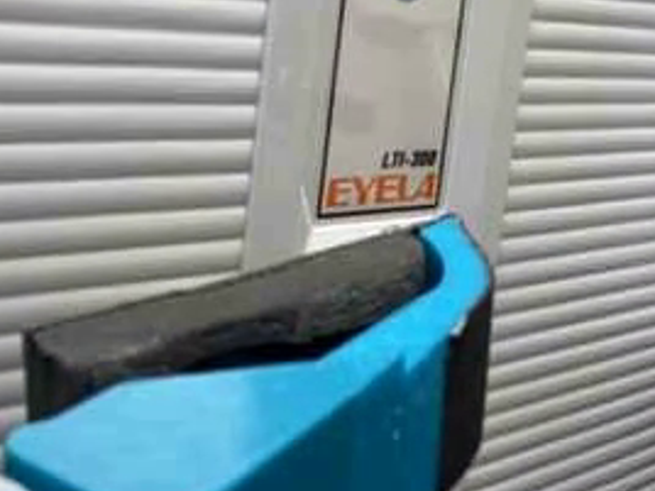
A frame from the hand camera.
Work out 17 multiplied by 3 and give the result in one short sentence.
17 multiplied by 3 is 51.
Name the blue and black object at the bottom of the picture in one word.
Gripper
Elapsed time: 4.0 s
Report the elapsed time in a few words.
4.0 s
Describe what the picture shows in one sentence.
A blue and black gripper is in front of a pale surface with horizontal slats and a panel labeled EYELA.
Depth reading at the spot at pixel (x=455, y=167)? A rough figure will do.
~26 centimeters.
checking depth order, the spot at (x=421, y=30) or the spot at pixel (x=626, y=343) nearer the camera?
The spot at (x=421, y=30).
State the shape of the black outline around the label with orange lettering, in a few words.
Tall rectangle
